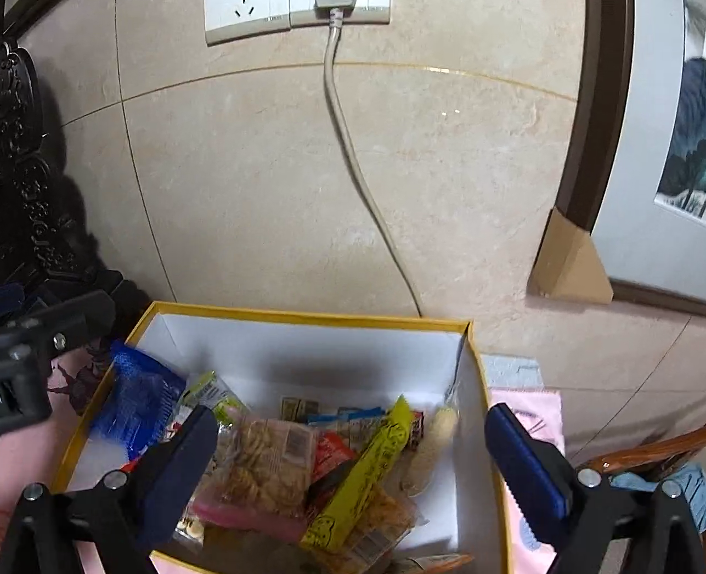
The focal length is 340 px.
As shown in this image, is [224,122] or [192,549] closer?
[192,549]

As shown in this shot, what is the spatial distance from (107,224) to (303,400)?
0.378 meters

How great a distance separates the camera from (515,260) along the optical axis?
1.110 ft

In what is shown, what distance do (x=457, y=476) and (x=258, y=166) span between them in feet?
1.195

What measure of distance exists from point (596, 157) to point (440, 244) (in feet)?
0.606

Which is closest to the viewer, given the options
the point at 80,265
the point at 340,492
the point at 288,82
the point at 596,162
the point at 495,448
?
the point at 495,448

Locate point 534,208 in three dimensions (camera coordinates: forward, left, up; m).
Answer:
(0.299, -0.180, 0.081)

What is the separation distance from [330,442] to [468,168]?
27.0 centimetres

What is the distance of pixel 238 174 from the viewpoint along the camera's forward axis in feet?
1.079

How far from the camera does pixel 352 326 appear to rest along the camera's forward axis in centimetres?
30.3

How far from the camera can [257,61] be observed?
25.4 cm

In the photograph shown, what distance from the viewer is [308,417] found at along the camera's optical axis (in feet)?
1.025

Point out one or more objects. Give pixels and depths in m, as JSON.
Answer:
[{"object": "long yellow packet", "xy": [362, 482], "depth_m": 0.204}, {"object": "biscuit packet", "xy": [264, 466], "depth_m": 0.198}]

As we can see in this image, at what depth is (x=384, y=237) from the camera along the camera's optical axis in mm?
349

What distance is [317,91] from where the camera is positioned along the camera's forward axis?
0.268 meters

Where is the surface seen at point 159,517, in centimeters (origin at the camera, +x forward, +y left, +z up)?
(6.0, 4.9, -5.6)

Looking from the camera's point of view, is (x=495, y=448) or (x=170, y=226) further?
(x=170, y=226)

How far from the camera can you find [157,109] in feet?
0.947
